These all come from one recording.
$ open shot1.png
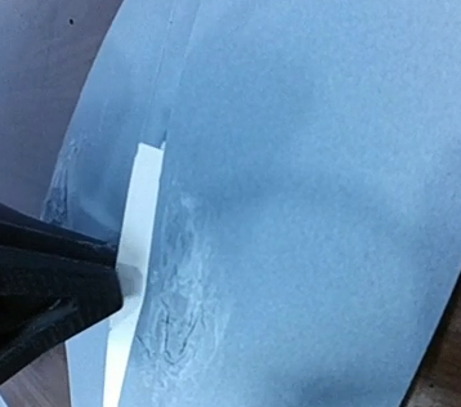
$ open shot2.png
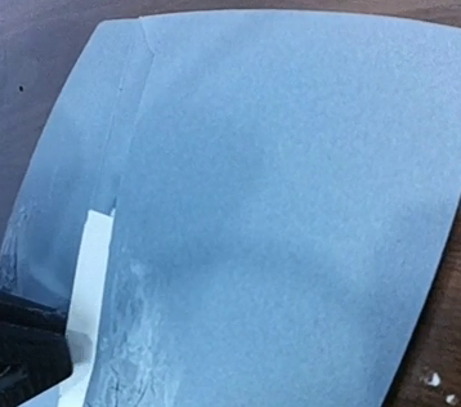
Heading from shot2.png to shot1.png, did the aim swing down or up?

down

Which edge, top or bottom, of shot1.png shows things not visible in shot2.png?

bottom

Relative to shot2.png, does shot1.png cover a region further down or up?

down

